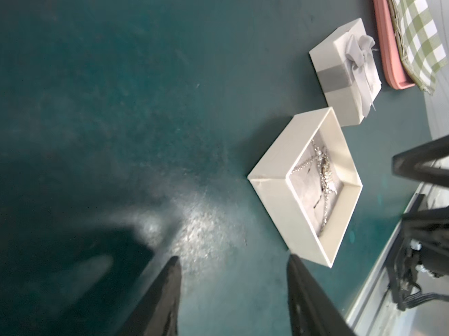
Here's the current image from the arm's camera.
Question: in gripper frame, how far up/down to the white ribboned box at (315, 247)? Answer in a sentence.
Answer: It's 35 mm down in the gripper's frame.

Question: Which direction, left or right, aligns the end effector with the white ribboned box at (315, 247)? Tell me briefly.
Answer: From what I can see, right.

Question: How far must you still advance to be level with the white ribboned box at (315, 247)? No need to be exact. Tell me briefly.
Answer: 40 mm ahead.

